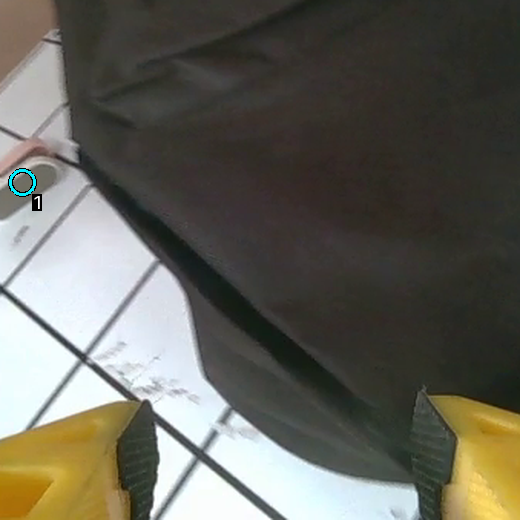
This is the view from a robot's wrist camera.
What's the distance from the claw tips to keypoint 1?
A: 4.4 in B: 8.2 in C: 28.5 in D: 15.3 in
D
